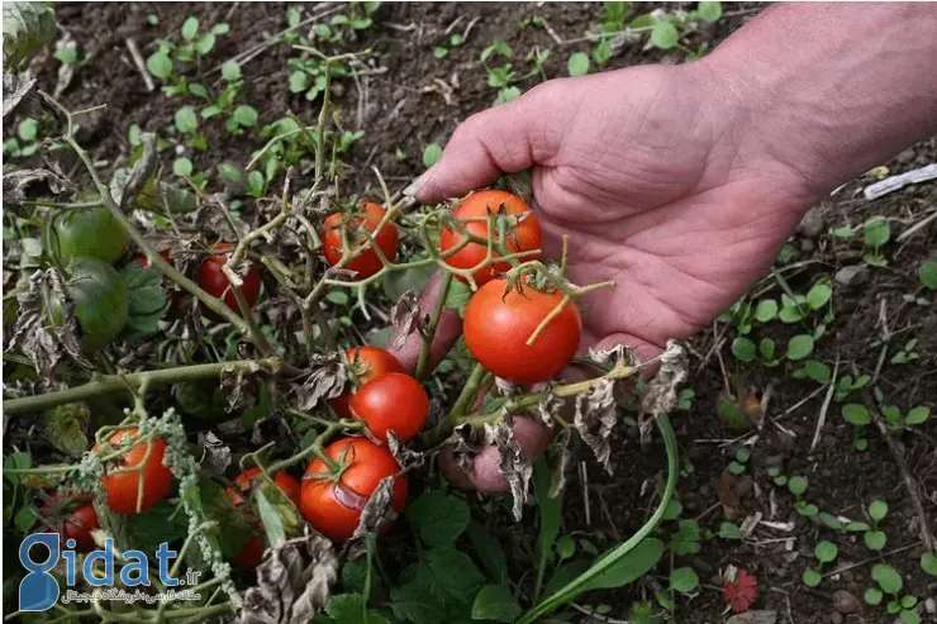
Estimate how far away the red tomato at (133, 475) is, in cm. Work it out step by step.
Endpoints: (134, 427), (134, 513)
True span ≈ 3.3 cm
Span in the image = 513 - 427 = 86 px
Focal length ≈ 1160 px
Distance from the camera = focal length * true span / span in the image = 1160 * 3.3 / 86 = 44.5 cm
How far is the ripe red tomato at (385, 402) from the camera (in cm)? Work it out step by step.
Endpoints: (351, 406), (429, 406)
True span ≈ 3.1 cm
Span in the image = 429 - 351 = 78 px
Distance from the camera = focal length * true span / span in the image = 1160 * 3.1 / 78 = 46.1 cm
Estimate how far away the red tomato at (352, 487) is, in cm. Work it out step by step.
Endpoints: (300, 512), (397, 463)
True span ≈ 4.3 cm
Span in the image = sqrt((397 - 300)^2 + (512 - 463)^2) = 109 px
Distance from the camera = focal length * true span / span in the image = 1160 * 4.3 / 109 = 45.8 cm
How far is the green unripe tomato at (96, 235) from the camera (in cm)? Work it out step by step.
Endpoints: (55, 239), (130, 240)
True span ≈ 3.2 cm
Span in the image = sqrt((130 - 55)^2 + (240 - 239)^2) = 75 px
Distance from the camera = focal length * true span / span in the image = 1160 * 3.2 / 75 = 49.5 cm
